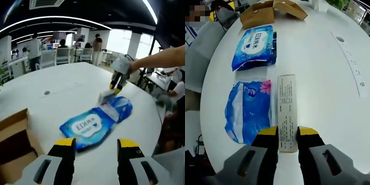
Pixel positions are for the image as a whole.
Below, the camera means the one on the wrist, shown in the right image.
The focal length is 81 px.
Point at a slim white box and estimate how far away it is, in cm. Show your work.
Position in the image: (287, 111)
Edges: (277, 113), (297, 113)
Size in pixels = 297 - 277 = 20 px
Physical size ≈ 2.7 cm
Depth = focal length * physical size / size in pixels = 81 * 2.7 / 20 = 10.9 cm
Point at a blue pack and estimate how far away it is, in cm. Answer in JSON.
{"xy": [248, 111], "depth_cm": 11.4}
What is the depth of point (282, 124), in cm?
10.3
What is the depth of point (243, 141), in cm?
10.1
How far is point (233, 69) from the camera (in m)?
0.16
